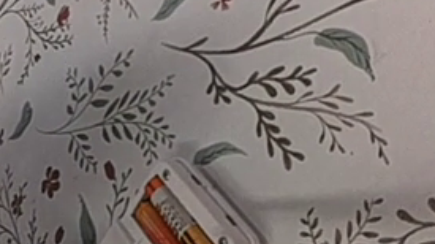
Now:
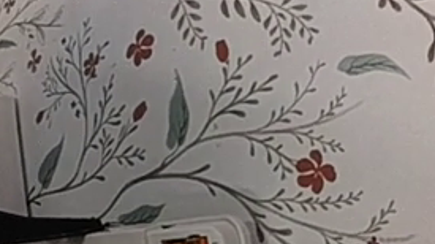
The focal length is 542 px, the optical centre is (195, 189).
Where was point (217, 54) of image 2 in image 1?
[106, 174]
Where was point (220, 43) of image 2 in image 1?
[107, 164]
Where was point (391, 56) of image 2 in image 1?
[230, 141]
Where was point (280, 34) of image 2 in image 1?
[148, 146]
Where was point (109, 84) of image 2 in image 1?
[33, 218]
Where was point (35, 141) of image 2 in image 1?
out of view
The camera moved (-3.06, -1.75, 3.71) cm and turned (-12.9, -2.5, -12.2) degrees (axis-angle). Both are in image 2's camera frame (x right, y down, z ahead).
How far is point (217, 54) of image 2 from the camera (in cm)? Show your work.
Same point in image 1: (106, 174)
Lens distortion: small
Without the rotation = (106, 174) rotated by (12.9, 2.5, 12.2) degrees = (146, 34)
Disparity in x = 146 - 217 = -71 px
Pixels from centre = 146 - 195 = -49 px
Depth = (focal length * move right - pixels from centre * move ahead) / disparity = (542 * (-3.06) - (-49) * 3.71) / (-71) = (-1658.52 - (-181.79)) / (-71) = -1476.73 / (-71) = 20.8 cm
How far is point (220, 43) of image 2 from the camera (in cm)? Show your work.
Same point in image 1: (107, 164)
Lens distortion: small
Without the rotation = (107, 164) rotated by (12.9, 2.5, 12.2) degrees = (149, 23)
Disparity in x = 149 - 220 = -71 px
Pixels from centre = 149 - 195 = -46 px
Depth = (focal length * move right - pixels from centre * move ahead) / disparity = (542 * (-3.06) - (-46) * 3.71) / (-71) = (-1658.52 - (-170.66)) / (-71) = -1487.86 / (-71) = 21.0 cm
